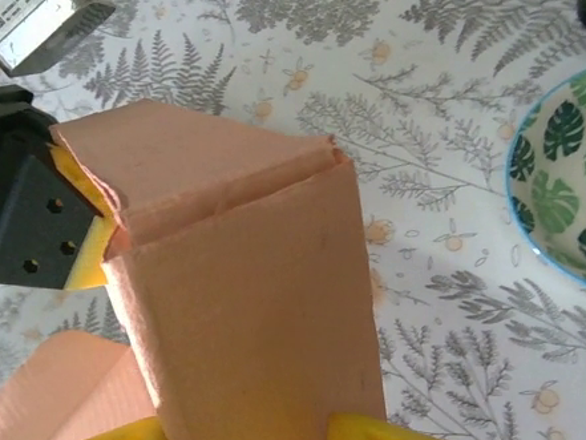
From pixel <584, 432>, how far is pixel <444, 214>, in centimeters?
14.0 centimeters
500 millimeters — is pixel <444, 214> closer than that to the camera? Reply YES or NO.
YES
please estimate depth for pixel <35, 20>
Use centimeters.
17.0 centimeters
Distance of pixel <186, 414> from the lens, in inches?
3.0 inches
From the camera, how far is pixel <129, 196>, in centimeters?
7.4 centimeters
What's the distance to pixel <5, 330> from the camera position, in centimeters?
43.0 centimeters
